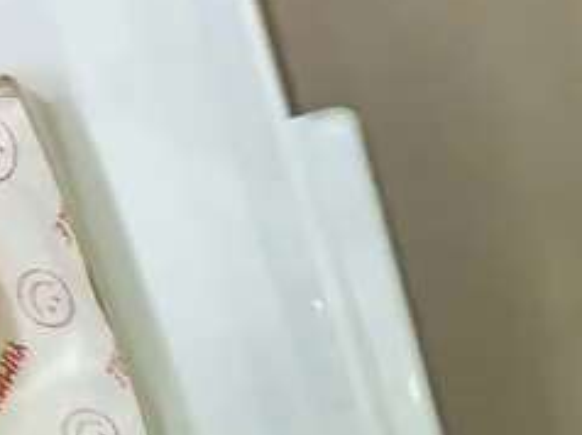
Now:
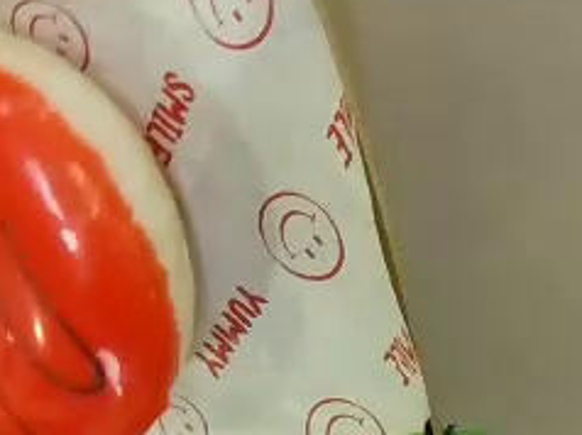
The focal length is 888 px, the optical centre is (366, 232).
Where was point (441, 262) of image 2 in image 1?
[526, 370]
